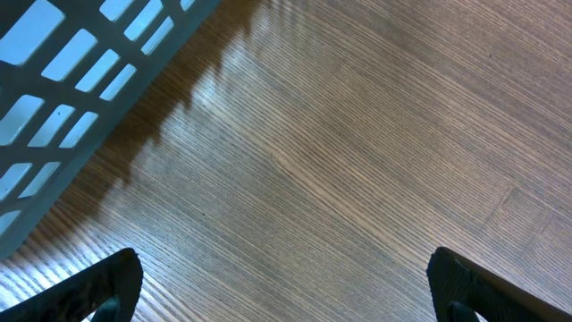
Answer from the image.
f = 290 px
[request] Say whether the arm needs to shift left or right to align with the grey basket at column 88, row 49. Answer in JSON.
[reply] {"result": "left"}
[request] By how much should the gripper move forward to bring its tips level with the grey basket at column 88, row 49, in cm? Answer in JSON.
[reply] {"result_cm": 7.4}
